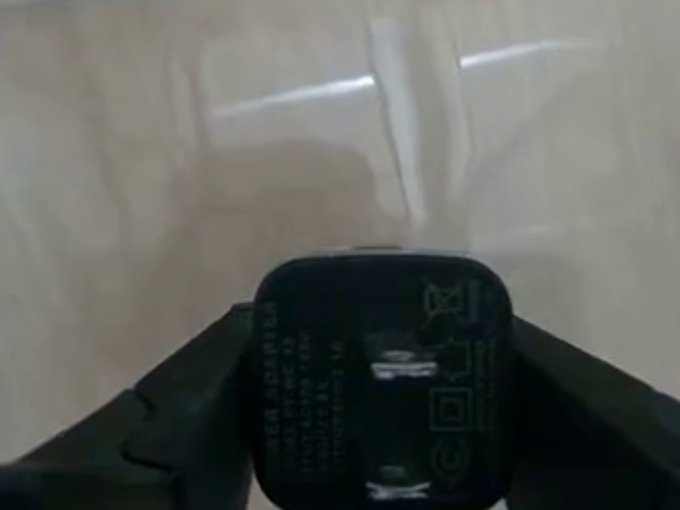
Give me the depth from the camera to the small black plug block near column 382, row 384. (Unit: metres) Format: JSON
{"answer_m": 0.081}
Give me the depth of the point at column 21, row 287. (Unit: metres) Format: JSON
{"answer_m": 0.129}
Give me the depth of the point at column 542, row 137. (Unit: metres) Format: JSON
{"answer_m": 0.135}
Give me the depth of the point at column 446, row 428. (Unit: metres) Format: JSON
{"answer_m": 0.081}
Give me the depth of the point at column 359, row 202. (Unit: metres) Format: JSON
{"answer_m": 0.133}
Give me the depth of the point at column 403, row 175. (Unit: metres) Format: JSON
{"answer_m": 0.133}
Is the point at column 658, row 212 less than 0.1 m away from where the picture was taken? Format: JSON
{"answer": false}
